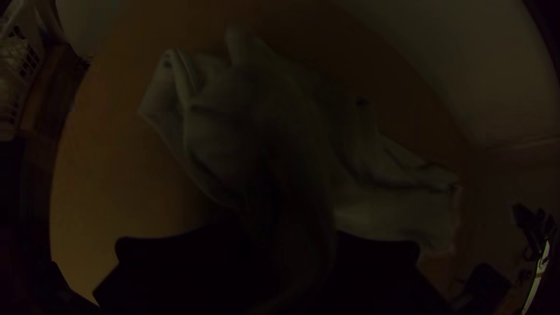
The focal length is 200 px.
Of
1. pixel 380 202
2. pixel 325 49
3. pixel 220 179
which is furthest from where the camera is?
pixel 325 49

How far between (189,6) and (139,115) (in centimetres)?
14.0

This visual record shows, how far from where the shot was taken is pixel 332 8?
258 millimetres

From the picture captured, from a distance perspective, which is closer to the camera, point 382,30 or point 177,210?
point 177,210

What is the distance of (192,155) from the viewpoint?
0.12 m

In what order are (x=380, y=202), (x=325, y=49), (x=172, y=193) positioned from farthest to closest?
1. (x=325, y=49)
2. (x=380, y=202)
3. (x=172, y=193)

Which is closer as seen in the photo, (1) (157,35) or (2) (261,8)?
(1) (157,35)

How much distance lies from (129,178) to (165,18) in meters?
0.17

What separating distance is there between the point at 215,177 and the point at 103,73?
147mm

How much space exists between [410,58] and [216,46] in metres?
0.43

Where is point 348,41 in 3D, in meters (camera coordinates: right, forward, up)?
(0.124, 0.251, 0.181)

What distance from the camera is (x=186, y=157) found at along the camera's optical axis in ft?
0.38

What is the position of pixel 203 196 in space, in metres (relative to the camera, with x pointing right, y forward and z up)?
(-0.040, 0.120, -0.023)

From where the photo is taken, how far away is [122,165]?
0.415ft

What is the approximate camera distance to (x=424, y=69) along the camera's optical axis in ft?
1.10

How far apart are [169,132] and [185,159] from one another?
0.068 ft

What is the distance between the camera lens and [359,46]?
25.9 cm

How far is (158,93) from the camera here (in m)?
0.12

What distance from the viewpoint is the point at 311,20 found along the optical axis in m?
0.23

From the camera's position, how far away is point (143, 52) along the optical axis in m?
0.14

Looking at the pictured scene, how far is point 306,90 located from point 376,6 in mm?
269

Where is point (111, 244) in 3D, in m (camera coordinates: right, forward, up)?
(-0.122, 0.113, -0.067)

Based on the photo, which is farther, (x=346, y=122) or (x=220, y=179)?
(x=346, y=122)
